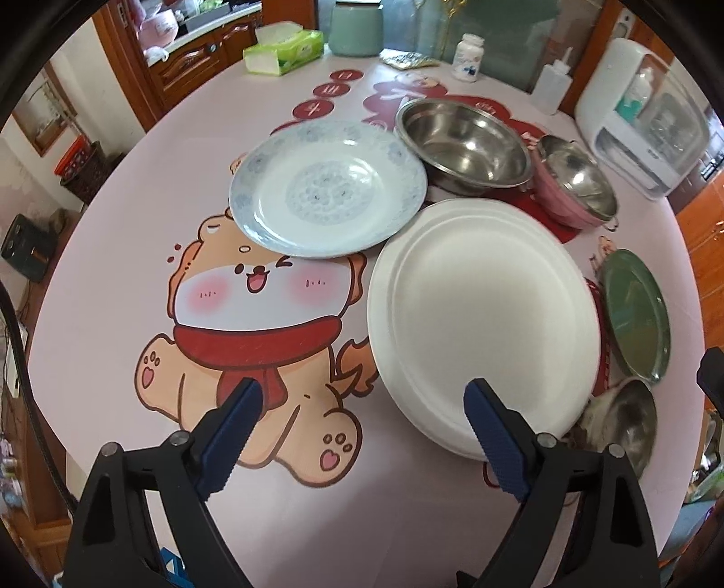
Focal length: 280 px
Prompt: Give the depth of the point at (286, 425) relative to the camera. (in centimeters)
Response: Around 18.6 cm

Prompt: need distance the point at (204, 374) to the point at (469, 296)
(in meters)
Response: Around 0.229 m

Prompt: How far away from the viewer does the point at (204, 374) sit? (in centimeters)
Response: Around 19.5 cm

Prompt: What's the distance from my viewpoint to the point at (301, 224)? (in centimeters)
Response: Around 23.2 cm

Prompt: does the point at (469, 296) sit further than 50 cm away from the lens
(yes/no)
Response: No

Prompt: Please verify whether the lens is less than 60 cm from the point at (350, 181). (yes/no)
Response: Yes

